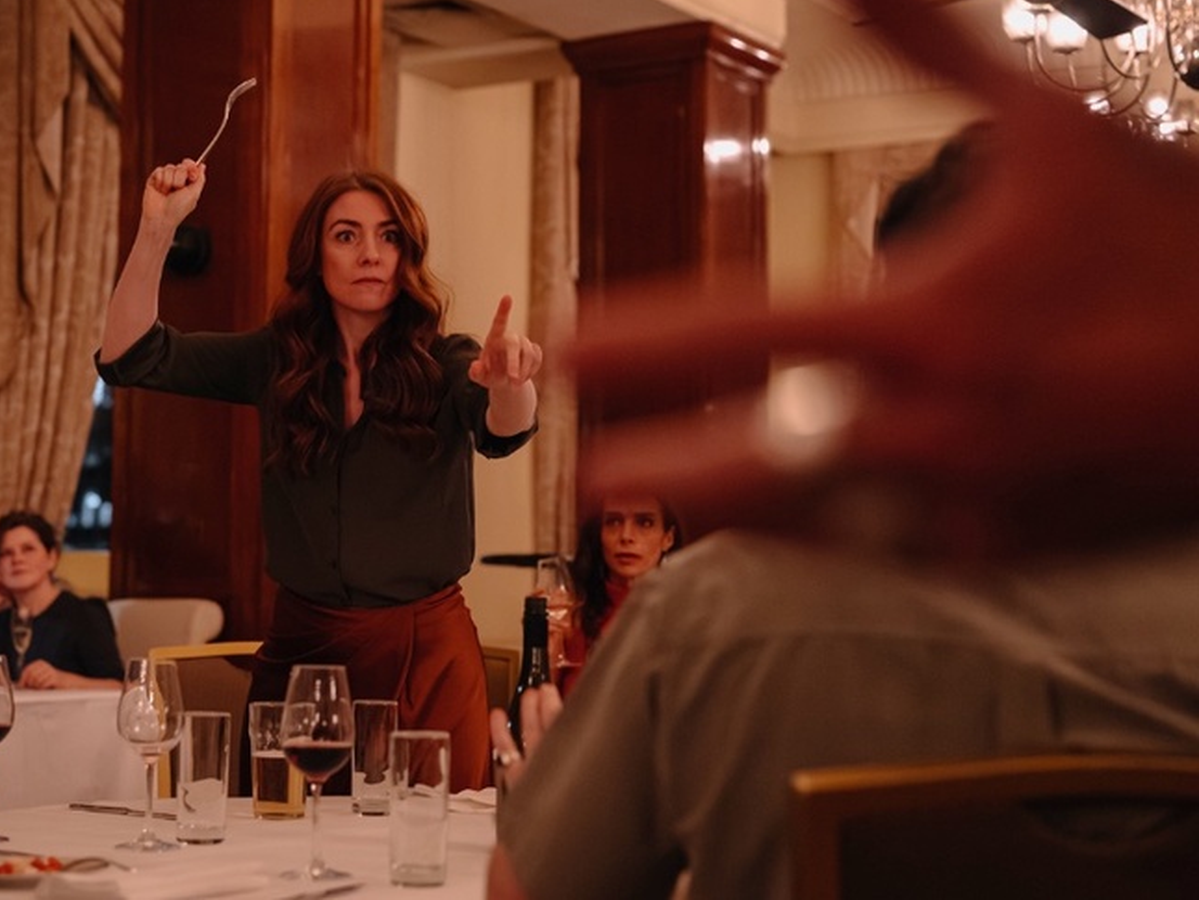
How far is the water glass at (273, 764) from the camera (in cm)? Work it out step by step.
Edge pixels: (273, 702), (279, 820)
Physical size ≈ 14.6 cm
Apparent size = sqrt((279 - 273)^2 + (820 - 702)^2) = 118 px
Focal length ≈ 1910 px
Distance from the camera = focal length * physical size / apparent size = 1910 * 14.6 / 118 = 236.3 cm
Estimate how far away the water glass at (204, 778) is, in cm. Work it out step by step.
Edge pixels: (206, 711), (199, 843)
Physical size ≈ 15.1 cm
Apparent size = sqrt((206 - 199)^2 + (843 - 711)^2) = 132 px
Distance from the camera = focal length * physical size / apparent size = 1910 * 15.1 / 132 = 218.5 cm
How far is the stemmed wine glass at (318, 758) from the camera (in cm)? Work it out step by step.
Edge pixels: (317, 665), (317, 882)
Physical size ≈ 23.3 cm
Apparent size = 882 - 665 = 217 px
Distance from the camera = focal length * physical size / apparent size = 1910 * 23.3 / 217 = 205.1 cm
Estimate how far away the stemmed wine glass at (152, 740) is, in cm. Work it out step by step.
Edge pixels: (149, 656), (149, 851)
Physical size ≈ 22.7 cm
Apparent size = 851 - 656 = 195 px
Distance from the camera = focal length * physical size / apparent size = 1910 * 22.7 / 195 = 222.3 cm
